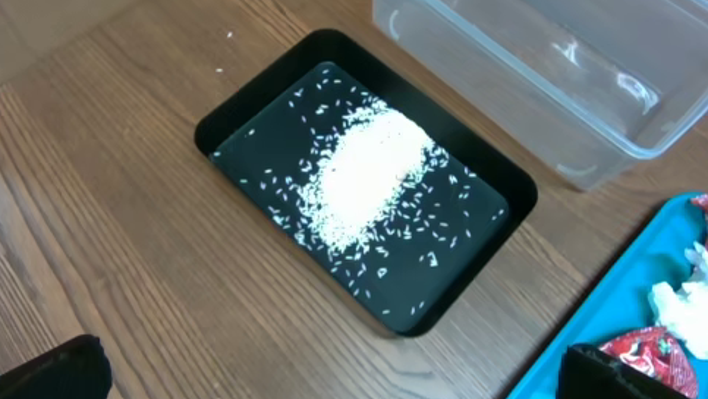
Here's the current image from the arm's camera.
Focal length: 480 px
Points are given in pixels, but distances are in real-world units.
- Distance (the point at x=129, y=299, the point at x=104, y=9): 0.320 metres
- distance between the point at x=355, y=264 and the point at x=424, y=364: 0.100 metres
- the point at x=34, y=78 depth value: 0.480 metres
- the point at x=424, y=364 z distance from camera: 0.396 metres
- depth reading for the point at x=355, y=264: 0.422 metres
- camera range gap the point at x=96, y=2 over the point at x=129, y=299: 0.087 metres
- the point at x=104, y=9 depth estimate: 0.503 metres
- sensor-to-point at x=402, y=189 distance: 0.452 metres
